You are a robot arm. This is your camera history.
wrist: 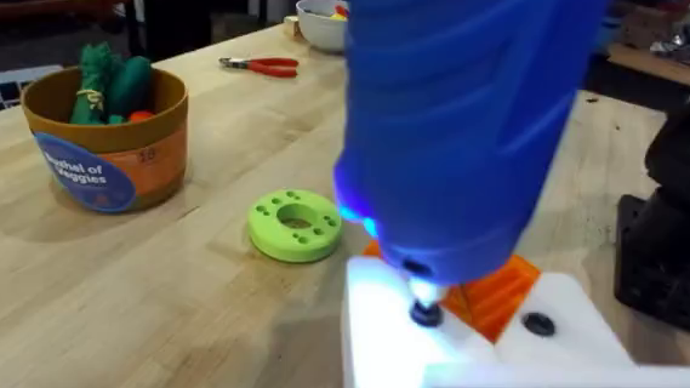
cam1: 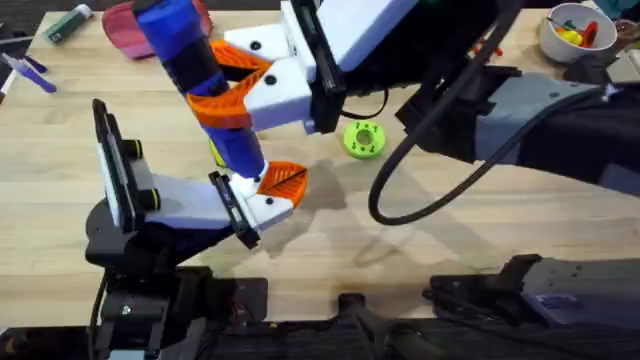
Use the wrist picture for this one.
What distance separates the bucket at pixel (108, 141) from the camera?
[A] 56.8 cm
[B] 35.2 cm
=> B
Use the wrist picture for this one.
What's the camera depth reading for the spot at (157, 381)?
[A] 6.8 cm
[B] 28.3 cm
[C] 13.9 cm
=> B
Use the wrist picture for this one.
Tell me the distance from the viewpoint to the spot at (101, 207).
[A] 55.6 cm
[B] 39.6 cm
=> B
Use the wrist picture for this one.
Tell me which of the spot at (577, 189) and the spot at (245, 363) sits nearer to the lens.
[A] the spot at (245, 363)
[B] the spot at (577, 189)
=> A
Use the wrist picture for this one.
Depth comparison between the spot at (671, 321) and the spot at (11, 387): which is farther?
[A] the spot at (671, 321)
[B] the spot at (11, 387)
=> A
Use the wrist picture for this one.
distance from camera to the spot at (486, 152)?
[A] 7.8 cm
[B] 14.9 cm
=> A
